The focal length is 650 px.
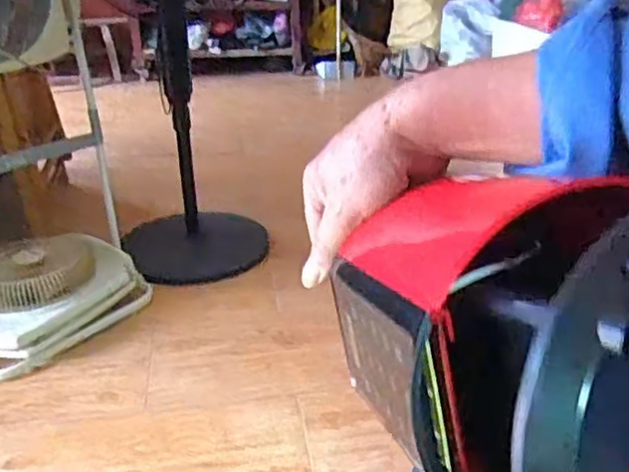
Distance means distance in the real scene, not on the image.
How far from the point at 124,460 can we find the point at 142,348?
0.34 m

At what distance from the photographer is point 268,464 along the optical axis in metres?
1.16

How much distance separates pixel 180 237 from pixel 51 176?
1.883ft

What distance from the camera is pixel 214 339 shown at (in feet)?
4.95

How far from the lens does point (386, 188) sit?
432 mm

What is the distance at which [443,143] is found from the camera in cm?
41.7

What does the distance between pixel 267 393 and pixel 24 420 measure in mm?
475

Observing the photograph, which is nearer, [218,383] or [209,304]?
[218,383]

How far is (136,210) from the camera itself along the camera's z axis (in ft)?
7.25

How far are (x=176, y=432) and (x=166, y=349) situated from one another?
27.2cm

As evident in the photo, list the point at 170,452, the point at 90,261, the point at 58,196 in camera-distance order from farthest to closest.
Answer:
the point at 58,196 > the point at 90,261 > the point at 170,452

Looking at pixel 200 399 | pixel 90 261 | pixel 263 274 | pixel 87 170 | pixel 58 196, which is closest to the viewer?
pixel 200 399

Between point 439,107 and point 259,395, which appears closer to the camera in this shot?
point 439,107

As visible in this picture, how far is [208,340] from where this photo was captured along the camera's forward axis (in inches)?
59.15

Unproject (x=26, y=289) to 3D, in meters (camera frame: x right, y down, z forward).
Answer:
(-0.643, 0.119, 1.453)

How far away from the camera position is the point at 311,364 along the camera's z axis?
1.41 meters

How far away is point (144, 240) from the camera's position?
71.41 inches

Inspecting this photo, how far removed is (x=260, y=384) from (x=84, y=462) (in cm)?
37.1

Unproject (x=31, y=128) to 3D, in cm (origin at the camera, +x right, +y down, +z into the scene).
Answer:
(-77.9, -29.5, 179.2)

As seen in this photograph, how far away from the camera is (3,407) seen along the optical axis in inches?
51.09

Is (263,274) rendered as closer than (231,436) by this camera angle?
No

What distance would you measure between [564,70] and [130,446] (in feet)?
3.53

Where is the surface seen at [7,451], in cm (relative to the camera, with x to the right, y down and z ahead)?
(-56.2, 39.4, 119.1)
